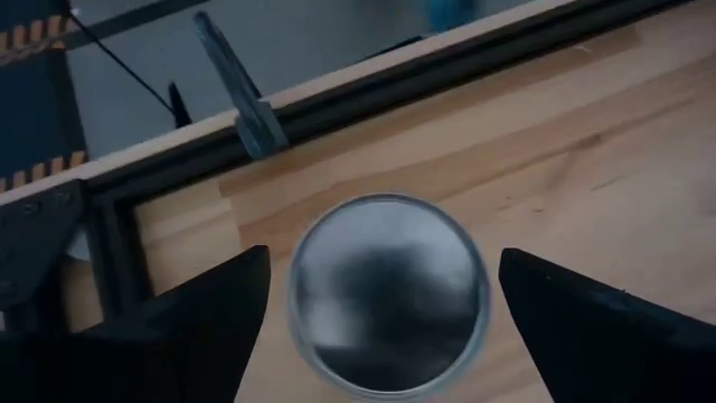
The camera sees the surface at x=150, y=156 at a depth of 22.8 centimeters.
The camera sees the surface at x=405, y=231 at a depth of 12.3 centimeters.
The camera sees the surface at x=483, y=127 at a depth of 23.4 centimeters.
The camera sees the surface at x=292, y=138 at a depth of 22.8 centimeters.
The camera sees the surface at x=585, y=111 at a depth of 23.3 centimeters.
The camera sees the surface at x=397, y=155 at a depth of 23.3 centimeters.
